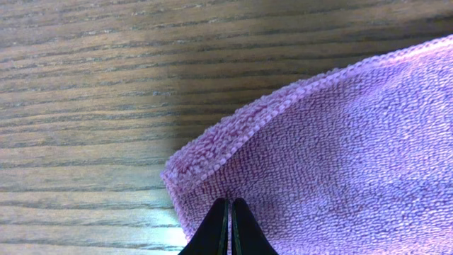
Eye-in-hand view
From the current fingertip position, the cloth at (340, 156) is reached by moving 44 mm to the right, 23 mm up and 4 mm forward.
